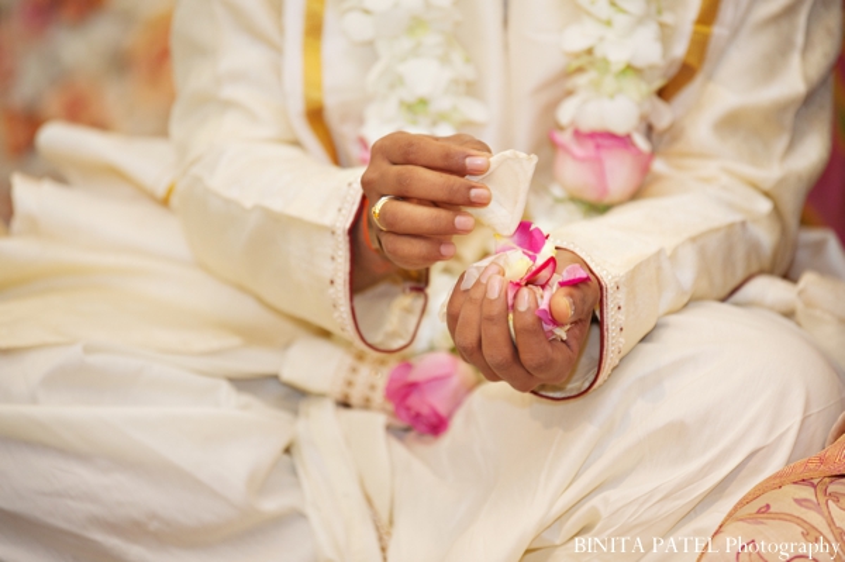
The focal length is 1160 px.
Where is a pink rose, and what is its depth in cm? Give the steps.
Pixel: (599, 165)
Opposite edges: (555, 155), (644, 176)
Apparent size = √((644 − 555)² + (176 − 155)²) = 91 px
Real size ≈ 6.5 cm
Depth = focal length × real size ÷ apparent size = 1160 × 6.5 ÷ 91 = 82.9 cm
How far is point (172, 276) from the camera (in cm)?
90.1
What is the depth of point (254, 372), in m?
0.849
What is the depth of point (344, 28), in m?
0.852
